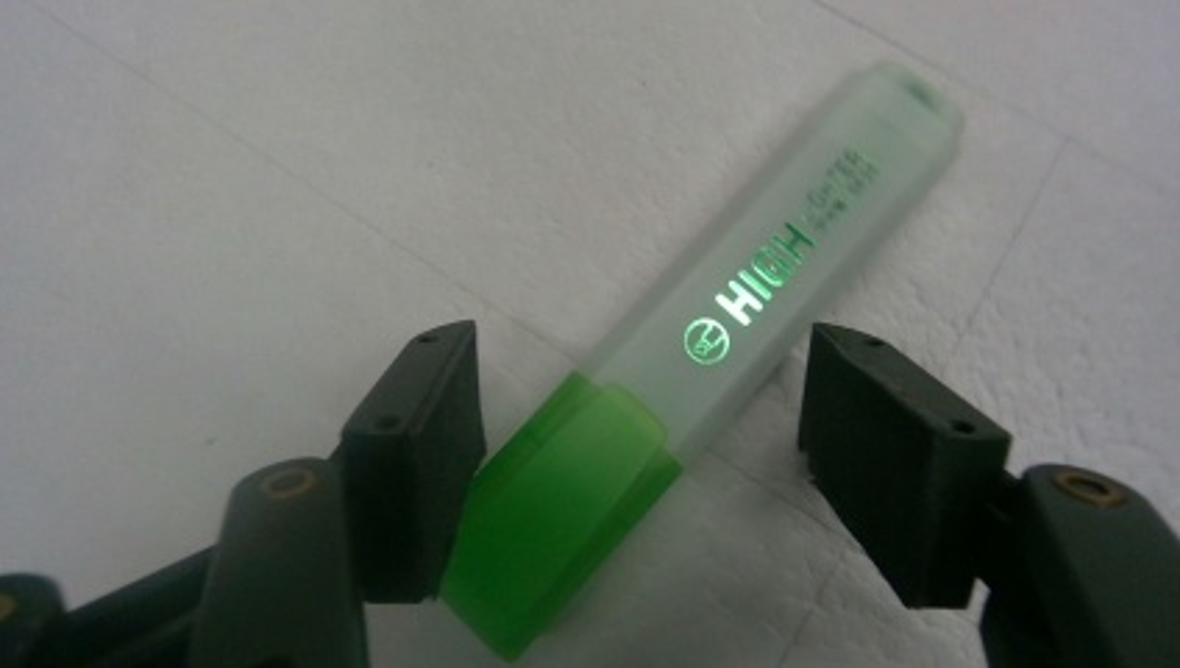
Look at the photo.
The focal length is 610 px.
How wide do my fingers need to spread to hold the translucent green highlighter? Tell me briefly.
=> Something like 2.3 centimetres.
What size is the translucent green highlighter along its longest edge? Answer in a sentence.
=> It's 11.6 centimetres long.
